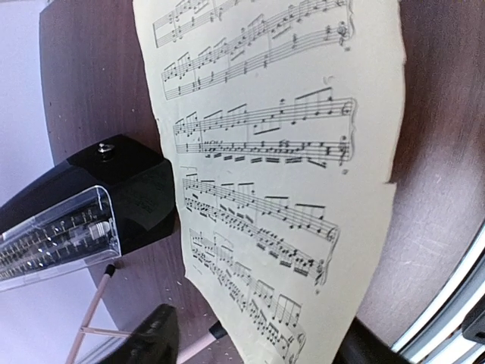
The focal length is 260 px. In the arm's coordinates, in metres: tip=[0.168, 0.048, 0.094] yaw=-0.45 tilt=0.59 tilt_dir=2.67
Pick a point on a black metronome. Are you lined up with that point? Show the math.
Black metronome: pixel (103, 204)
Going straight down, the gripper lands at: (325, 218)
Error right in the picture ~ -0.154 m
Error up in the picture ~ -0.001 m
Picture right, in the arm's axes = (cos(yaw), sin(yaw)) = (cos(-0.45), sin(-0.45)) = (0.900, -0.435)
Picture up, in the arm's axes = (-sin(yaw), cos(yaw)) = (0.435, 0.900)
Move = error right * picture right + error up * picture up = -0.154 * (0.900, -0.435) + (-0.001) * (0.435, 0.900) = (-0.139, 0.066) m
Target = tip + move = (0.168, 0.048) + (-0.139, 0.066) = (0.029, 0.114) m
Distance to move = sqrt((-0.139)**2 + 0.066**2) = 0.154 m
Lined up (within 0.02 m)? 0.154 >= 0.02, so no
